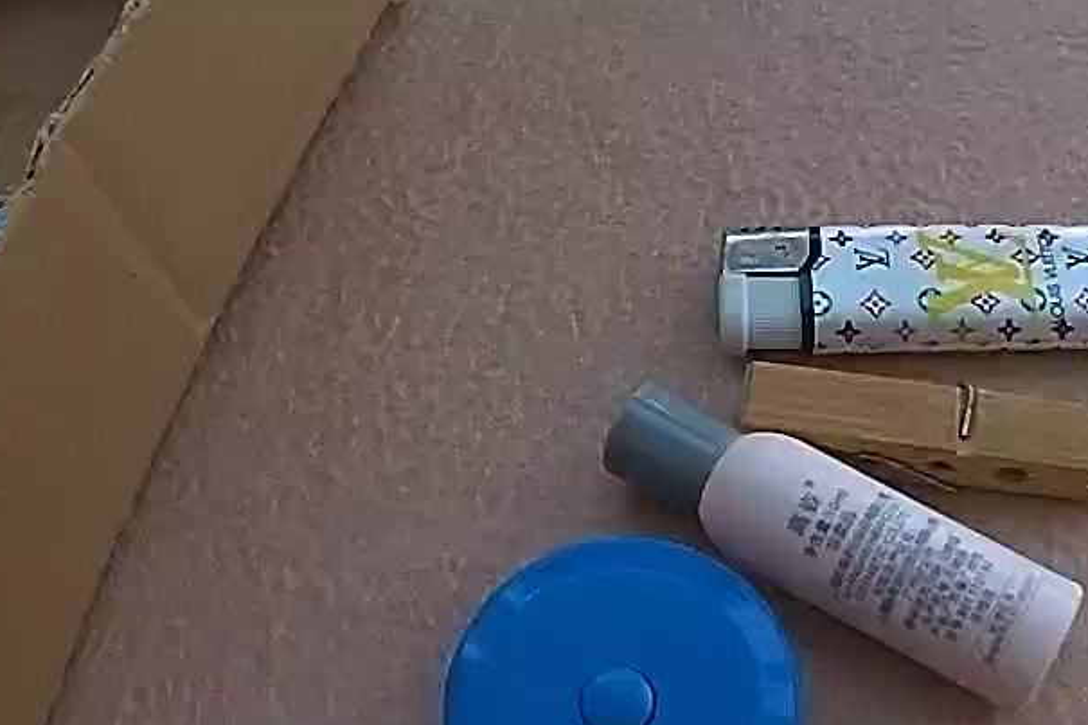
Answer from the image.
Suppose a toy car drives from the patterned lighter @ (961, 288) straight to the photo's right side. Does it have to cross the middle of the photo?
no

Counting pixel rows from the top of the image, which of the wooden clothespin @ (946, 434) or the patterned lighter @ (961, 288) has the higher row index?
the wooden clothespin

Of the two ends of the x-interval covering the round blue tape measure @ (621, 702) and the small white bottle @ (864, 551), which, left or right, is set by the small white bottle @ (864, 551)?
right

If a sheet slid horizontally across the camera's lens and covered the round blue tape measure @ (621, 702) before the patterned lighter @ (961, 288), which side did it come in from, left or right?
left

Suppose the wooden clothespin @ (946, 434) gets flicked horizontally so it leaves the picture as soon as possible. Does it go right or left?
right

